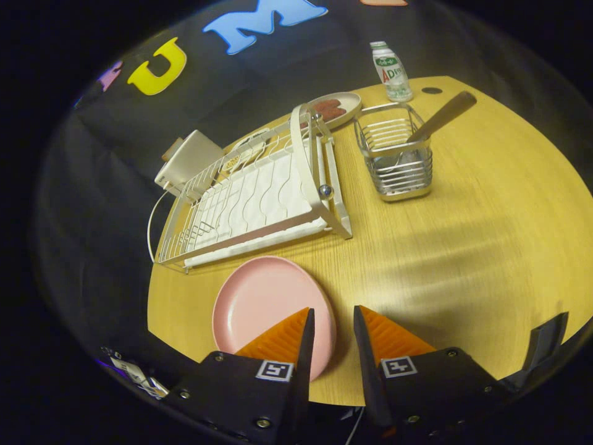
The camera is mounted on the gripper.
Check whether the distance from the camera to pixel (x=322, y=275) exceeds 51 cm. no
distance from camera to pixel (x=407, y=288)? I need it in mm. That's 170 mm.
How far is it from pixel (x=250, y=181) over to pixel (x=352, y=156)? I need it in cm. Approximately 22.8 cm.
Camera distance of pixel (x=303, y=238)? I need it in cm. Close to 28.1 cm.
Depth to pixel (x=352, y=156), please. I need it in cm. 32.2 cm from the camera.
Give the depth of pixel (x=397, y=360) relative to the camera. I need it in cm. The depth is 5.8 cm.
